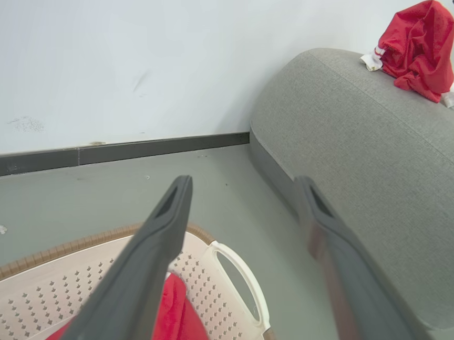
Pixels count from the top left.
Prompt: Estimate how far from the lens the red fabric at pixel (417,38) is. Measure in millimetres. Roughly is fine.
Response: The depth of the red fabric at pixel (417,38) is 423 mm.

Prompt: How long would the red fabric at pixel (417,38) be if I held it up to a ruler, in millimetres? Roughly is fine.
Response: From one end to the other, the red fabric at pixel (417,38) is roughly 144 mm.

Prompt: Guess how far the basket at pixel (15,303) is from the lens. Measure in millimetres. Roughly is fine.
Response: In camera coordinates, the basket at pixel (15,303) has a depth of 241 mm.

